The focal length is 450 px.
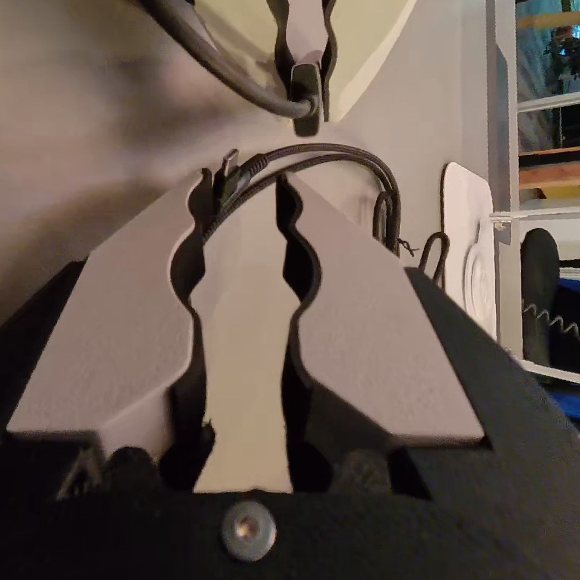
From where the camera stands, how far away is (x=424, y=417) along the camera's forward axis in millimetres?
72

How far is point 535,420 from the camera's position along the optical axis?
0.240 ft

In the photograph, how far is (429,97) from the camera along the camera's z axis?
366 millimetres

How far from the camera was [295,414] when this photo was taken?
0.08m

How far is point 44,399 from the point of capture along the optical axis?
67 mm

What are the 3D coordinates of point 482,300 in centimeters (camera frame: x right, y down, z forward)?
(18.5, 0.2, 46.9)

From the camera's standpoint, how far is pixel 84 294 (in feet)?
0.27

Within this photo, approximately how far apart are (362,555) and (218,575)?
0.050ft

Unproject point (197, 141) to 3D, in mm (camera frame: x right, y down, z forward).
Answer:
(-36, -58, 161)

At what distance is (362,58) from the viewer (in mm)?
129

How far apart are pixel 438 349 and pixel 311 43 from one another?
19.6 cm

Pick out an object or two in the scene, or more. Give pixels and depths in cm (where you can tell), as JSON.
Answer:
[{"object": "braided cable", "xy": [324, 147]}, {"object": "black USB-C plug", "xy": [227, 175], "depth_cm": 16.7}, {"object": "hub", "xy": [305, 100], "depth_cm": 12.5}]

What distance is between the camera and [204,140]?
0.16 metres
